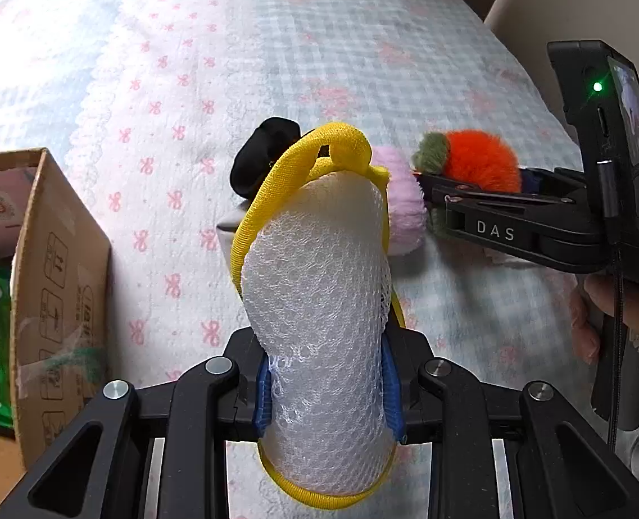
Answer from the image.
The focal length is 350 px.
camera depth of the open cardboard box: 0.121 m
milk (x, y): not in this picture
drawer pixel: not in this picture
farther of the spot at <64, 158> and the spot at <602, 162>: the spot at <64, 158>
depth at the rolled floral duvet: not visible
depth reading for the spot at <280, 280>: 0.087 m
